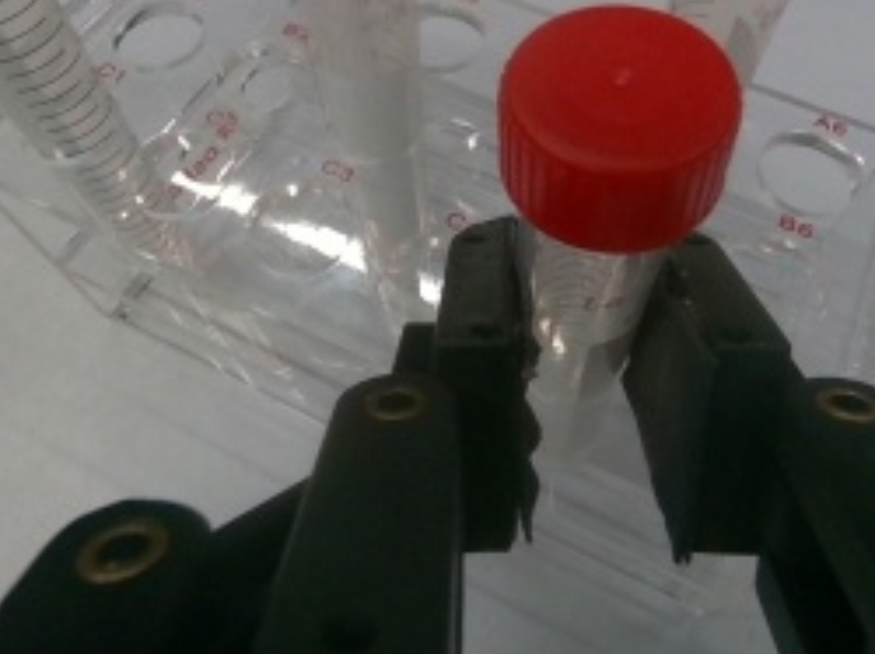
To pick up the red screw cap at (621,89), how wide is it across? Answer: About 0.015 m.
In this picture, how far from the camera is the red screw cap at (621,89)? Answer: About 0.051 m.
